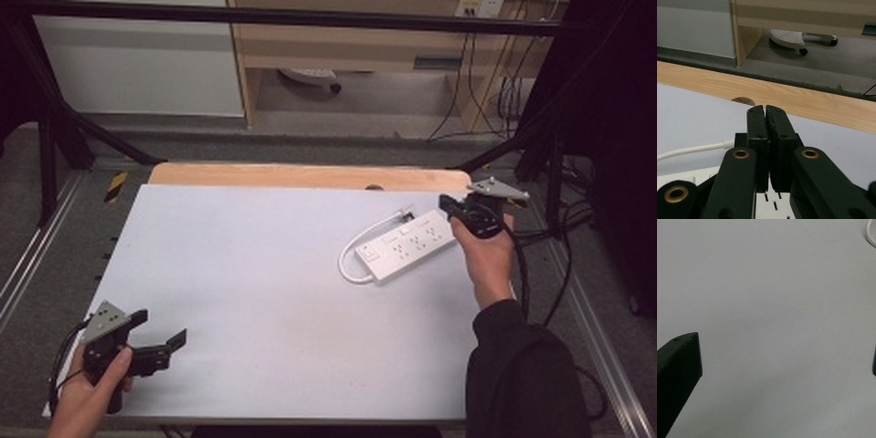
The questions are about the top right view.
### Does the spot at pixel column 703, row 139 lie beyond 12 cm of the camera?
yes

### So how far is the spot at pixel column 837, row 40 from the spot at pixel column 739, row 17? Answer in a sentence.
The segment joining the spot at pixel column 837, row 40 and the spot at pixel column 739, row 17 has a length of 99.0 cm.

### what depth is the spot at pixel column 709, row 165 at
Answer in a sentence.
Seen from the camera, the spot at pixel column 709, row 165 lies at a depth of 23.7 cm.

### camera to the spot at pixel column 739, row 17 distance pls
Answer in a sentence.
The spot at pixel column 739, row 17 sits 133.1 cm from the camera.

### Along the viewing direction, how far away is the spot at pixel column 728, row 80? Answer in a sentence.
The spot at pixel column 728, row 80 lies at roughly 40.3 cm from the camera.

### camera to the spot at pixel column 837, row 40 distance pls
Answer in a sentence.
Seen from the camera, the spot at pixel column 837, row 40 lies at a depth of 187.9 cm.

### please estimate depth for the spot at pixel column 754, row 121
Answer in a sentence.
The image puts the spot at pixel column 754, row 121 at a depth of 9.2 cm.

